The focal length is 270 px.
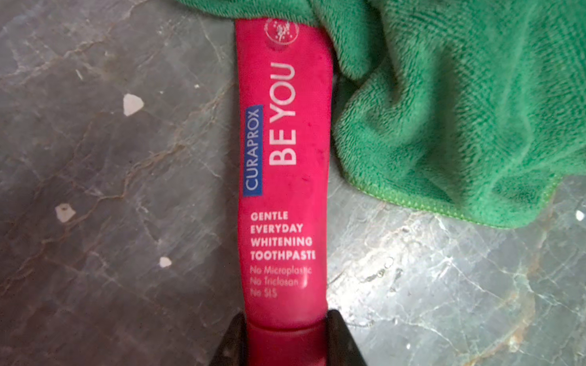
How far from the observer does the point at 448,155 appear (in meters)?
0.10

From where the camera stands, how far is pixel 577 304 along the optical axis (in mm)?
133

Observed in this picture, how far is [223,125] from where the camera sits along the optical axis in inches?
4.53

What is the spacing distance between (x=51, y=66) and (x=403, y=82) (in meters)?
0.14

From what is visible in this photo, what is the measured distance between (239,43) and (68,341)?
0.427 feet

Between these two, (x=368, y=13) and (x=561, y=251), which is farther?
(x=561, y=251)

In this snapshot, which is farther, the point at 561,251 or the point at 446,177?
the point at 561,251

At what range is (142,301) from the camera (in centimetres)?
10.7

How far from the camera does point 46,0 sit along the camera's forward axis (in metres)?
0.11

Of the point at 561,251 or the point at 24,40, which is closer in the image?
the point at 24,40

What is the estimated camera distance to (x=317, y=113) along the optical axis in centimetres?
10.0

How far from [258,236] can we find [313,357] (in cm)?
3.9

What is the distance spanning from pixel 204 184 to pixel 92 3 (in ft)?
0.29

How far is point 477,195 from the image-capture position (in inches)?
3.90

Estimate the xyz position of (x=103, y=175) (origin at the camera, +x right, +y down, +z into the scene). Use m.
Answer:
(-0.078, -0.003, 0.107)

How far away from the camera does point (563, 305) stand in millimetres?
132

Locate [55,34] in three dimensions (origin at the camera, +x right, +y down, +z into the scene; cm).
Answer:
(-10.1, -5.9, 10.8)

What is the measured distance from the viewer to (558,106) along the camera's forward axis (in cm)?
8.6

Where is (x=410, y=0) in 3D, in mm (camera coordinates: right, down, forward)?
(39, -58, 89)

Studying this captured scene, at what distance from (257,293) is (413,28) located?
96mm

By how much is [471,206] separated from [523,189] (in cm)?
3.3
